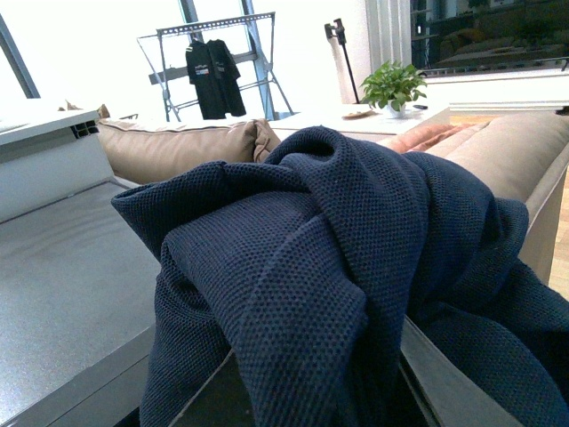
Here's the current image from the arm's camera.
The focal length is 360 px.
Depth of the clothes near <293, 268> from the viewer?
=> around 2.5 inches
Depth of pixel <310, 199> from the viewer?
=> around 3.1 inches
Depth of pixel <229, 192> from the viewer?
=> around 3.4 inches
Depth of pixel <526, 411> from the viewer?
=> around 3.3 inches
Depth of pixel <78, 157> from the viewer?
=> around 24.2 inches
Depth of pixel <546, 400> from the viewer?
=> around 3.3 inches
